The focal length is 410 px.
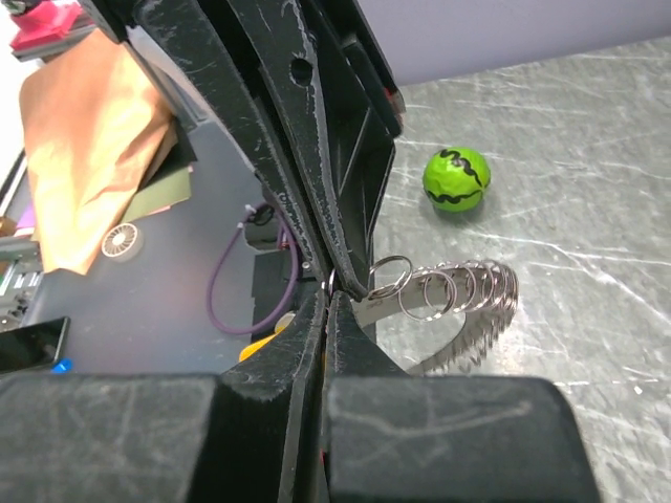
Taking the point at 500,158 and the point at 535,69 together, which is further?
the point at 535,69

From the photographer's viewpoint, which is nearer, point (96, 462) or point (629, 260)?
point (96, 462)

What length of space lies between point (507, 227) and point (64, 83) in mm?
820

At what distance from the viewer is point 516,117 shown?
0.610m

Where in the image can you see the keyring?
(461, 288)

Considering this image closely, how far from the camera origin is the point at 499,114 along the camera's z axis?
0.621m

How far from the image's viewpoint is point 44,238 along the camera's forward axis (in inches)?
25.46

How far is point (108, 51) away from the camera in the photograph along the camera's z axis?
0.771 m

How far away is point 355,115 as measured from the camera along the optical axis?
17.3 centimetres

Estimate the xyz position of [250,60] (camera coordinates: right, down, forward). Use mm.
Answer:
(-32, -64, 140)

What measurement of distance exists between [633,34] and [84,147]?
94.1cm

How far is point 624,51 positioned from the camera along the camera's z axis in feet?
2.066

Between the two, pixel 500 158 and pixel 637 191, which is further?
pixel 500 158

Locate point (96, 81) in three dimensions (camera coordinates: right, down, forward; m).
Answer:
(-0.458, -0.313, 0.757)

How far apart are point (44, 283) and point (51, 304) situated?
0.051 meters

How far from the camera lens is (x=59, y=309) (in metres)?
0.617

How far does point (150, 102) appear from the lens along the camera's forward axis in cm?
73.9

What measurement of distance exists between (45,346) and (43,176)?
0.304 metres
